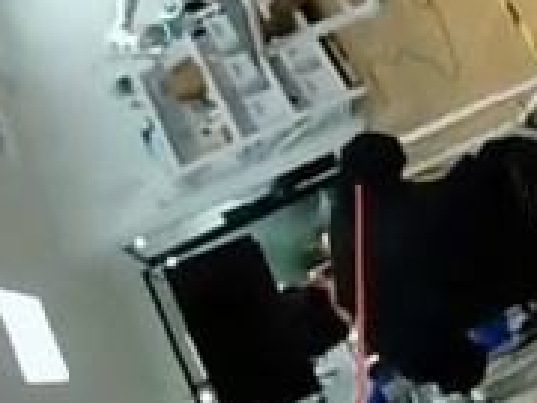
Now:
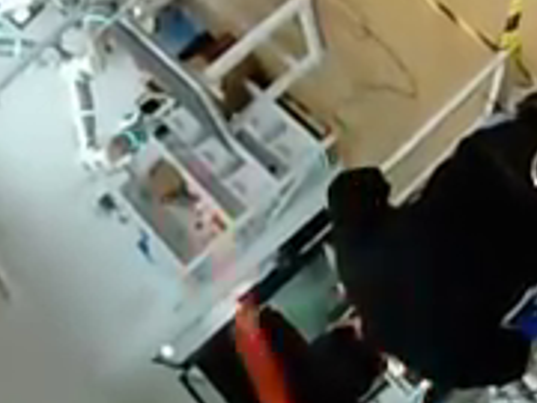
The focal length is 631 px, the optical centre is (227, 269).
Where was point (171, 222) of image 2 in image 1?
[180, 120]
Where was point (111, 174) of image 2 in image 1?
[137, 58]
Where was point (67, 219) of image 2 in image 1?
[81, 89]
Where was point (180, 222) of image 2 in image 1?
[189, 123]
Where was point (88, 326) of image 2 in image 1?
[70, 198]
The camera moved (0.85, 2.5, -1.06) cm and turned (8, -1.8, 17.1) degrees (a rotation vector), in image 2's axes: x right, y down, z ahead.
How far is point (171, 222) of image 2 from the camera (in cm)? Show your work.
Same point in image 1: (180, 120)
Lens distortion: small
Without the rotation = (180, 120) rotated by (-8, 1.8, -17.1) degrees = (173, 226)
Disparity in y = 226 - 222 = 4 px, too small to triangulate
Depth by eye: about 489.0 cm
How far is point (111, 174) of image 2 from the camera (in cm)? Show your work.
Same point in image 1: (137, 58)
Lens distortion: too large to triangulate
Depth by eye: about 509.3 cm
